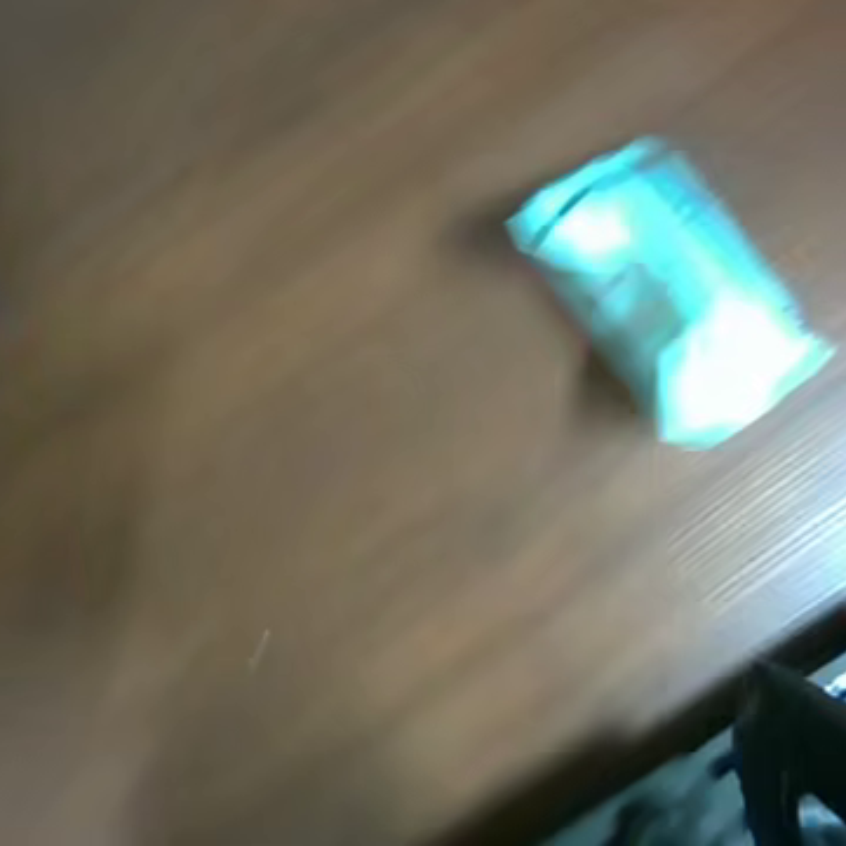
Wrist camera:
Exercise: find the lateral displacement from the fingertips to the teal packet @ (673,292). 117 mm to the right.
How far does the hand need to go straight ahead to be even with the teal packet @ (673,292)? 210 mm.
